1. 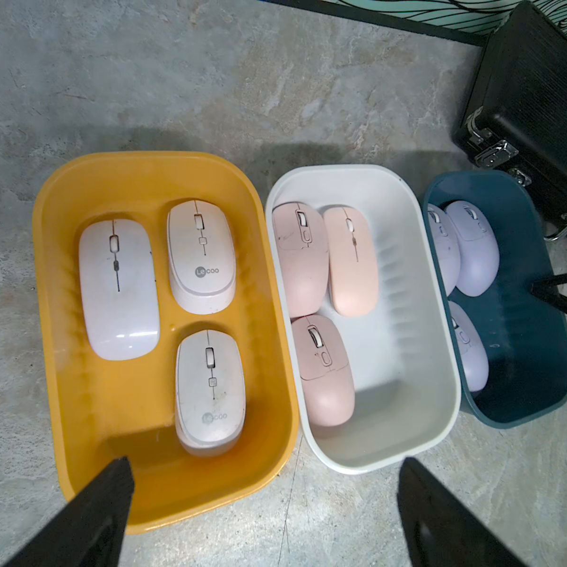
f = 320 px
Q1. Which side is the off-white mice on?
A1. left

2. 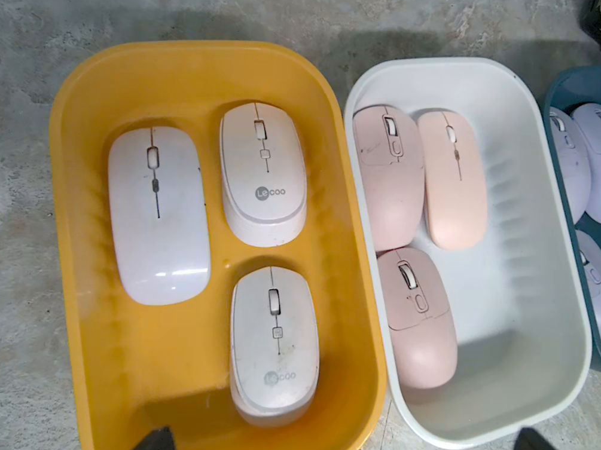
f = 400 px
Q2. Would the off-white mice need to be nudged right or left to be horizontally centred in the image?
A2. right

